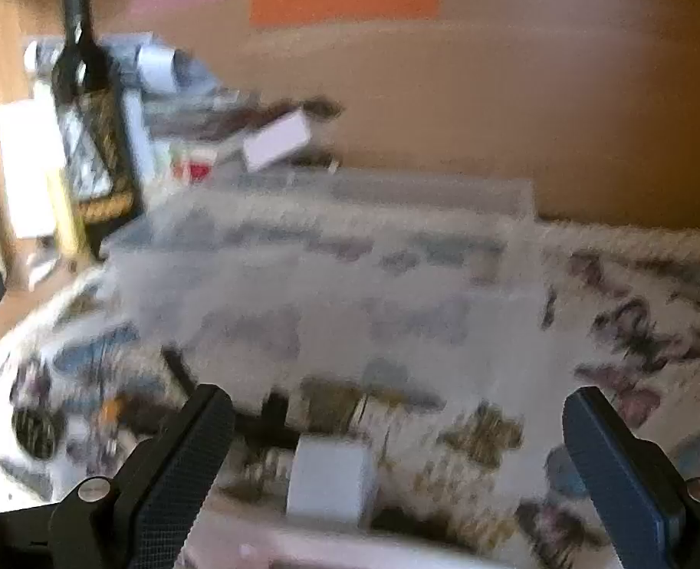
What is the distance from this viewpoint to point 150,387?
0.262 metres

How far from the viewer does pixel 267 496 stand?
0.196m

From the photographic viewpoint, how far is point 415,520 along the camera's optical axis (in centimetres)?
18.1

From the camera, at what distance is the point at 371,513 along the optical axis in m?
0.175

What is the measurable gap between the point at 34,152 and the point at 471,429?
19.69 inches

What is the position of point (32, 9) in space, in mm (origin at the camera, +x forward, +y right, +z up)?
(402, -393, 320)

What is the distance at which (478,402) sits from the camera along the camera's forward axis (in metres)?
0.238

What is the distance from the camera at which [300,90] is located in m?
0.480

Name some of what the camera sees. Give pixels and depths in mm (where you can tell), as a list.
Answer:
- box [333, 269]
- small white cube [333, 480]: 168 mm

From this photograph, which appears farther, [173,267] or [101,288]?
[101,288]

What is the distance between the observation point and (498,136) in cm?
44.2

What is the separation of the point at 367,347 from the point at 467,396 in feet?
0.218

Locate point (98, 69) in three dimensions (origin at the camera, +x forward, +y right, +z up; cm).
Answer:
(34.9, -23.0, 18.7)

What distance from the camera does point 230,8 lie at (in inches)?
17.77

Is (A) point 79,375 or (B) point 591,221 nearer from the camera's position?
(A) point 79,375

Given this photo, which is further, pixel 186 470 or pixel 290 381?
pixel 290 381

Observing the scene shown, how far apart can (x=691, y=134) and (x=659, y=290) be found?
7.65 inches

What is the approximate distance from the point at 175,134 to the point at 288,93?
137mm
